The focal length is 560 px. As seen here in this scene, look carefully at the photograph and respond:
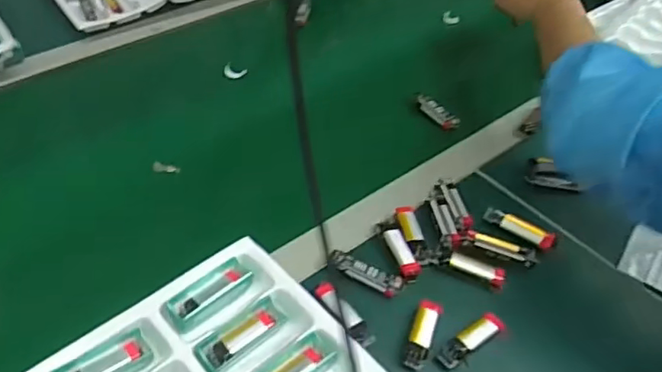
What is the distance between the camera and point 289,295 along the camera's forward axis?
19.86 inches

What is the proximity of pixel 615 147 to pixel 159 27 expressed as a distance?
58.1cm

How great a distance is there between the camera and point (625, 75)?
550 millimetres

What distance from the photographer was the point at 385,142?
855mm

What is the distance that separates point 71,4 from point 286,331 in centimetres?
59.1

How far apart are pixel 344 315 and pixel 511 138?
346mm

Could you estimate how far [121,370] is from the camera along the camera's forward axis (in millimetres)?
434

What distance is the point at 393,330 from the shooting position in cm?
52.3

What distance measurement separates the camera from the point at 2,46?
0.645m

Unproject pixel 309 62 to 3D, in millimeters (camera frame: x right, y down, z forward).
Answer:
(-43, -209, 950)

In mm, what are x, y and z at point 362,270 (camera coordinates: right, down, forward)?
(24, 78, 543)

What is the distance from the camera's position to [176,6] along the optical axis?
0.819 meters

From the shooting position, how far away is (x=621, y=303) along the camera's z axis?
0.608 metres

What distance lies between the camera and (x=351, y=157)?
2.883 ft

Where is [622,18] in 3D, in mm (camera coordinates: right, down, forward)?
(384, -230, 855)

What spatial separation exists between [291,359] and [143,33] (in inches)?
20.86
